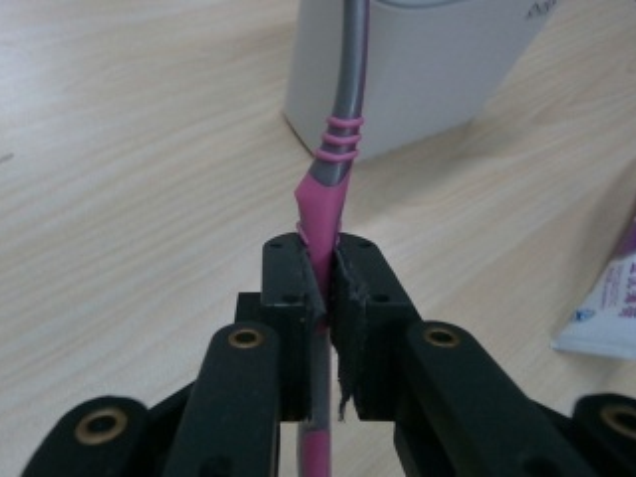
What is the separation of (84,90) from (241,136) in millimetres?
108

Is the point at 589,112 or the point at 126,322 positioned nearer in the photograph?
the point at 126,322

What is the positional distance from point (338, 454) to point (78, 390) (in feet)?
0.39

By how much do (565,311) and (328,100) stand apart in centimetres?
18.1

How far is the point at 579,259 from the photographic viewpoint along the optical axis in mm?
281

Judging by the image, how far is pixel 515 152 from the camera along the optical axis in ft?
1.05

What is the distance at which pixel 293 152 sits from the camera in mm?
278

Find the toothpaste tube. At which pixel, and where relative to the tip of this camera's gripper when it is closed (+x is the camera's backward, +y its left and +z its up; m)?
(633, 263), offset (-0.134, -0.169, -0.007)

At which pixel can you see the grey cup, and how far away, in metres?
[416,60], 0.219 metres

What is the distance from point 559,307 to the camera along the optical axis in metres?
0.26

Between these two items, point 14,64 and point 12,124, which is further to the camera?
point 14,64

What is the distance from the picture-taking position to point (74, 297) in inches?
7.87

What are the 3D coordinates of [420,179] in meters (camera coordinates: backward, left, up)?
(-0.287, -0.066, 0.038)

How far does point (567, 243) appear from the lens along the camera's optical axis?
28.5cm

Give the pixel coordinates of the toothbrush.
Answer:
(336, 150)

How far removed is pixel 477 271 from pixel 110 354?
0.668ft

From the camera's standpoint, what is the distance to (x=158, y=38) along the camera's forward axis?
30.8 cm

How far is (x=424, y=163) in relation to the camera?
0.970ft

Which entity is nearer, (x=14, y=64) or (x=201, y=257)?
(x=201, y=257)

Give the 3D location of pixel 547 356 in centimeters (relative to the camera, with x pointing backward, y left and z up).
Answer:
(-24.1, -12.2, -6.3)
